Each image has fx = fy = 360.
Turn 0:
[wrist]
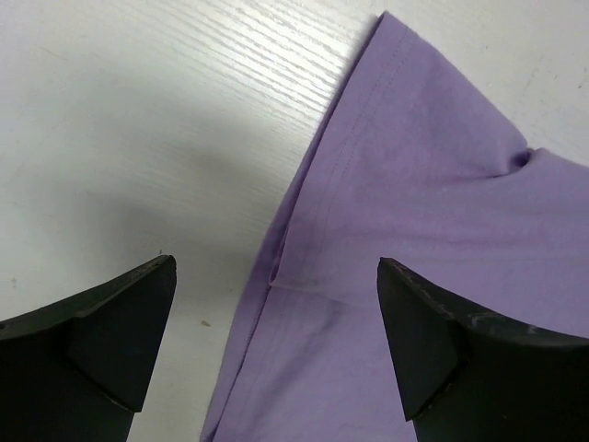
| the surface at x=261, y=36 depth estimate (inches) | 7 |
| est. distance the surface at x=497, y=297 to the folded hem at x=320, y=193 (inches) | 6 |
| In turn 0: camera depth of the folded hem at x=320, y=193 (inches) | 8 |
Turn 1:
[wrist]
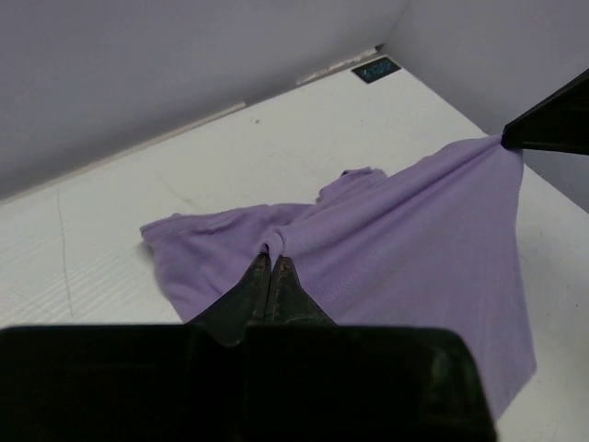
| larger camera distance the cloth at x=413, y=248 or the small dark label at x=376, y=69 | small dark label |
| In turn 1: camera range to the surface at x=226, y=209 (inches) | 12 |
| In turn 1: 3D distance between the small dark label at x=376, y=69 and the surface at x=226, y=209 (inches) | 15 |
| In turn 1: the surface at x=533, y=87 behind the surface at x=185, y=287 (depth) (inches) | 11 |
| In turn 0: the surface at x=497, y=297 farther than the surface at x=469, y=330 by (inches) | 7 |
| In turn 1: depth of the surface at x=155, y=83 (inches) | 12 |
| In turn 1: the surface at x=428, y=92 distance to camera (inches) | 22 |
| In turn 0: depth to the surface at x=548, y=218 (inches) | 9 |
